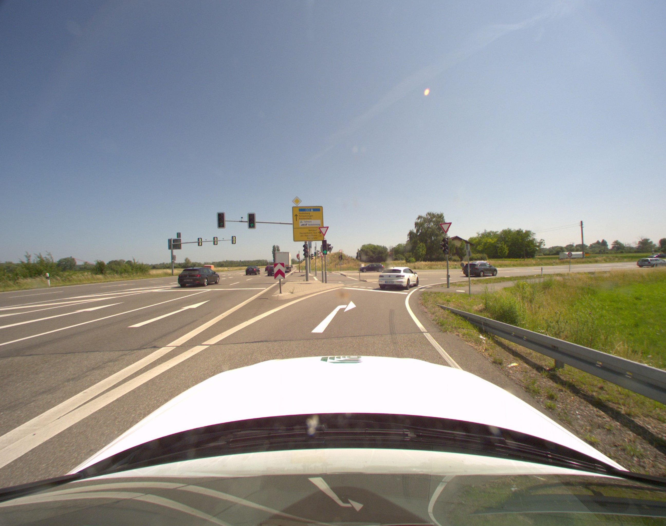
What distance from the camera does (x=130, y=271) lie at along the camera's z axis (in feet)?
112

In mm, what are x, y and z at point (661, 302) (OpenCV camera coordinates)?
(19870, 2455, 15274)

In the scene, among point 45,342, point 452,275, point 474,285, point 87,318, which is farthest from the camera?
point 452,275

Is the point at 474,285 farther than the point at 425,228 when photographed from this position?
No

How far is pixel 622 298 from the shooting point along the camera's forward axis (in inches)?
661

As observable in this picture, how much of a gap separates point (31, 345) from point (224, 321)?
3.53 meters

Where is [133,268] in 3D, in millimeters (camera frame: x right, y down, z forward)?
(-28902, 950, 35238)

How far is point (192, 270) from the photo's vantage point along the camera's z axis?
17.4m

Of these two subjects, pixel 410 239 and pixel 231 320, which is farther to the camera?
pixel 410 239

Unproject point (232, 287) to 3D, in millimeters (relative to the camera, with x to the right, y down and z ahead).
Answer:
(-7406, 1829, 17522)

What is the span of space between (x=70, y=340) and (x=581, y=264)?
2652 inches

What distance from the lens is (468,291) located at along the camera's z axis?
15.1m

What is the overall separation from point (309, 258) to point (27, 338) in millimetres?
38949

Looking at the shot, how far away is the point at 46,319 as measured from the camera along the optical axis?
7439 millimetres

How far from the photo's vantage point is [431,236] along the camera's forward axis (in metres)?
71.5

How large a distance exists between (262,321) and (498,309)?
773cm

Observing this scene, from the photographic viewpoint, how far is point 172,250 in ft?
135

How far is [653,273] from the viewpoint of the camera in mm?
25924

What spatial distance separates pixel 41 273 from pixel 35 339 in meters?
26.5

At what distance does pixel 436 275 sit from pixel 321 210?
17243 mm

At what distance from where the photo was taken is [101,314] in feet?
26.9

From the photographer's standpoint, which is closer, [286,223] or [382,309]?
[382,309]

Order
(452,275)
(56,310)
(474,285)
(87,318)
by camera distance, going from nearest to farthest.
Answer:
(87,318), (56,310), (474,285), (452,275)
